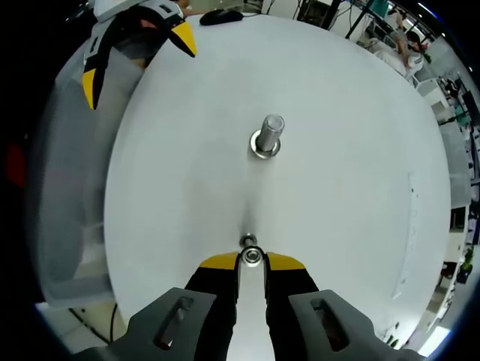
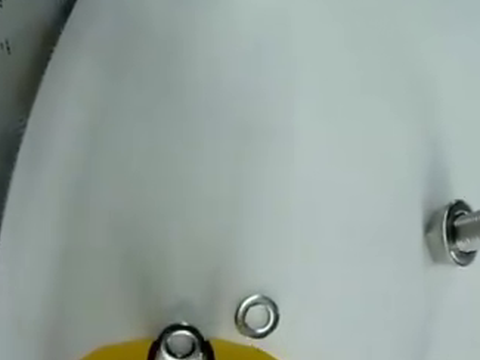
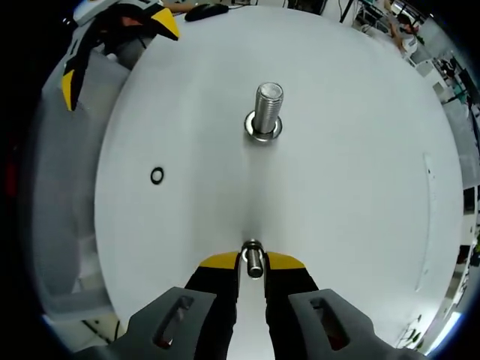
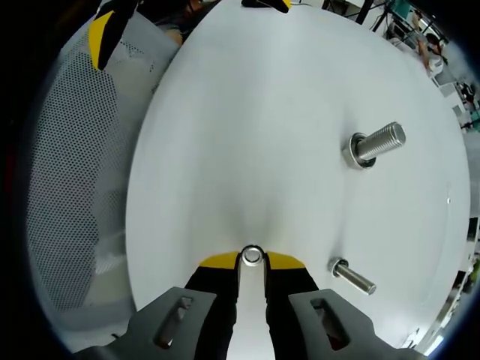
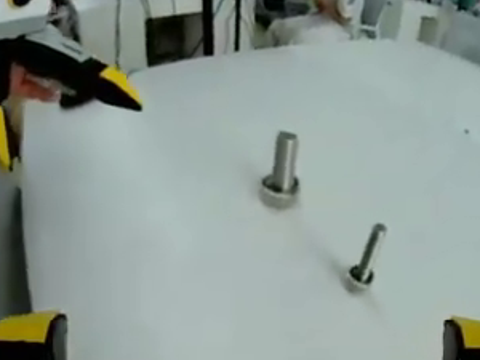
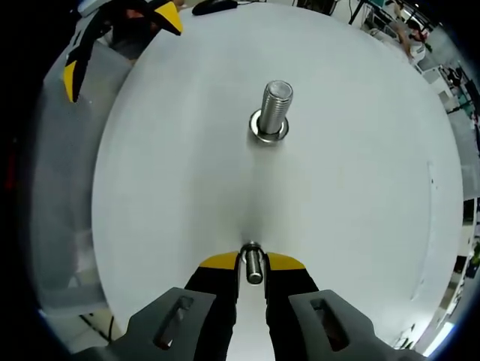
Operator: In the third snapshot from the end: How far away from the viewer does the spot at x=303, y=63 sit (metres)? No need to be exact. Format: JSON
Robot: {"answer_m": 0.15}
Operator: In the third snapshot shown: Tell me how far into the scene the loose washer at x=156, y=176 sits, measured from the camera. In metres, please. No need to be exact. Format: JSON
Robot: {"answer_m": 0.15}
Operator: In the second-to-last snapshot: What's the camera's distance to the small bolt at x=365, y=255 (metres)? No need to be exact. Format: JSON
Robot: {"answer_m": 0.21}
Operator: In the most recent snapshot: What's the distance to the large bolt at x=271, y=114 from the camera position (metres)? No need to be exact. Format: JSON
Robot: {"answer_m": 0.10}
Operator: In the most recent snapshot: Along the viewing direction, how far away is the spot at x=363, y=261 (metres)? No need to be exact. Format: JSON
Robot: {"answer_m": 0.13}
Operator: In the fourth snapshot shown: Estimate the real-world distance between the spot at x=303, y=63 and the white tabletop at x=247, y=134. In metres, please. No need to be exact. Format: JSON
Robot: {"answer_m": 0.13}
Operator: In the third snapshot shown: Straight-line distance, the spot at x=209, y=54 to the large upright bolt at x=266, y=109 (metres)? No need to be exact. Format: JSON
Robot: {"answer_m": 0.18}
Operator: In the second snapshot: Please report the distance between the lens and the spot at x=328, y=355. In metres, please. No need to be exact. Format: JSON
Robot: {"answer_m": 0.13}
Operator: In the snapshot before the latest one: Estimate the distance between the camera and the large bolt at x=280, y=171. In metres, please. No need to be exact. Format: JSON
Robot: {"answer_m": 0.29}
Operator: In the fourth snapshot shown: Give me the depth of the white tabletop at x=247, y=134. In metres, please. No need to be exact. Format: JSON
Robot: {"answer_m": 0.14}
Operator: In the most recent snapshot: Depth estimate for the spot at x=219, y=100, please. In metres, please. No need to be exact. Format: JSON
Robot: {"answer_m": 0.16}
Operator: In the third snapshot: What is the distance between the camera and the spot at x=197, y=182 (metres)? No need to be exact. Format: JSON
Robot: {"answer_m": 0.15}
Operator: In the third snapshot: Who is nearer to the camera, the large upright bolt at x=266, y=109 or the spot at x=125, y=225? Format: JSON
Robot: {"answer": "large upright bolt at x=266, y=109"}
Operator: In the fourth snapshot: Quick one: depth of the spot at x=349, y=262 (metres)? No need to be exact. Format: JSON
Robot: {"answer_m": 0.12}
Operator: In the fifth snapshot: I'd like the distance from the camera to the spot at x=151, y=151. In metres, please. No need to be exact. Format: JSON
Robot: {"answer_m": 0.38}
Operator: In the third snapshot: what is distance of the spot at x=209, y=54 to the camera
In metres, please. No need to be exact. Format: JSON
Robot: {"answer_m": 0.18}
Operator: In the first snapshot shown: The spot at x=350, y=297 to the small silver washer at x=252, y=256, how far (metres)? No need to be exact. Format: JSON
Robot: {"answer_m": 0.22}
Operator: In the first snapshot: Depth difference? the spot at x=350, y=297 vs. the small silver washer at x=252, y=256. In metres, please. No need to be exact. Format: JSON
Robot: {"answer_m": 0.05}
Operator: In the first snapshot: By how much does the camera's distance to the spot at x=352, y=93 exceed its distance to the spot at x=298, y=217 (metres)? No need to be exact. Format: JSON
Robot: {"answer_m": 0.04}
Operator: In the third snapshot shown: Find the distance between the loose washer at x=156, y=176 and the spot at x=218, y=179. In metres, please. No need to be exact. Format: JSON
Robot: {"answer_m": 0.07}
